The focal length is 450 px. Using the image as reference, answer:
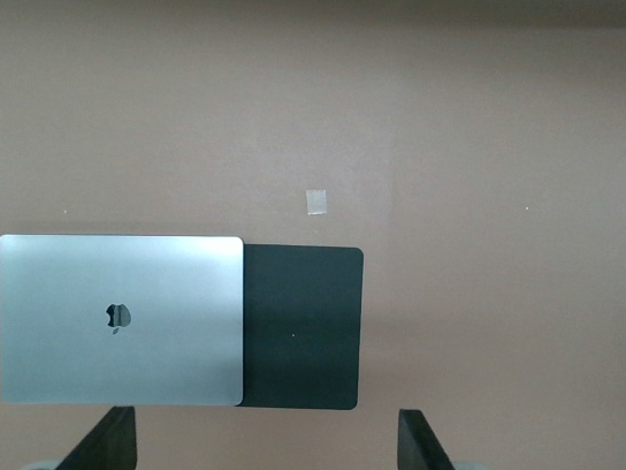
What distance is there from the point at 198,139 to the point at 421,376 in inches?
16.12

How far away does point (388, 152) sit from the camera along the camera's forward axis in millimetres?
563

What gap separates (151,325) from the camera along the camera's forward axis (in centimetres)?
53.6

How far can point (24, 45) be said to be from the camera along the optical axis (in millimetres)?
540

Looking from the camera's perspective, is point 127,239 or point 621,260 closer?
point 127,239

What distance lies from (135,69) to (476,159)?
43.9cm

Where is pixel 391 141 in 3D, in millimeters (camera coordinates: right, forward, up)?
(97, 563, 116)

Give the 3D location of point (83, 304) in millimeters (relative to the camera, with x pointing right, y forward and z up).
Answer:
(-282, 531, -85)

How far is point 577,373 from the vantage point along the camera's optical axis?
0.577 metres

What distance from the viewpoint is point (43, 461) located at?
546 millimetres

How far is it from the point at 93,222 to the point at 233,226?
0.573 feet

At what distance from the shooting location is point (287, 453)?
56.1cm

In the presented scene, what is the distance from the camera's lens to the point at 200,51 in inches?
21.67

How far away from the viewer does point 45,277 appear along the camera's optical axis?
52.9 cm

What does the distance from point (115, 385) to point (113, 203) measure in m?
0.226

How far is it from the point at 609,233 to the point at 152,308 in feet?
1.907

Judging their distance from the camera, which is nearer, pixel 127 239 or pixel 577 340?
pixel 127 239

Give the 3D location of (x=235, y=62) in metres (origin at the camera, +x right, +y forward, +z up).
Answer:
(-0.096, 0.553, 0.212)

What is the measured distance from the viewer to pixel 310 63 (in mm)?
557

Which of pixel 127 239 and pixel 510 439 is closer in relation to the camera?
pixel 127 239

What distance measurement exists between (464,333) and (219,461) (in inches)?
13.94
